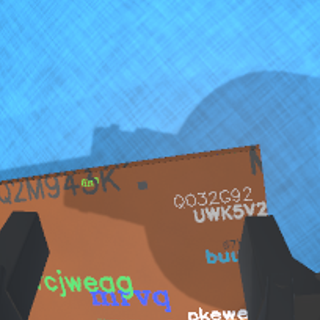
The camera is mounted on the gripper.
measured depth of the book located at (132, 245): 14.8cm
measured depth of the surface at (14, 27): 16.9cm
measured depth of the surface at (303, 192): 14.3cm
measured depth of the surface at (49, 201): 15.7cm
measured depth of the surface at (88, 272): 15.7cm
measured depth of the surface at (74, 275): 15.9cm
